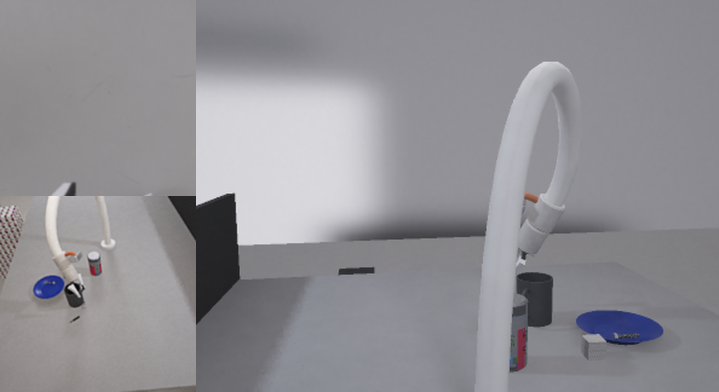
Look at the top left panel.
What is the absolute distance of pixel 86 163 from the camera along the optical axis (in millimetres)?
254

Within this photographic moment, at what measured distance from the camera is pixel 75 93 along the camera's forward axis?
26.1 centimetres

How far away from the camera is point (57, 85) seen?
26.1 cm

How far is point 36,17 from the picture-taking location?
269mm

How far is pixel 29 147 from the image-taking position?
0.827ft

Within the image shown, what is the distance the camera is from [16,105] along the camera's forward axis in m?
0.26
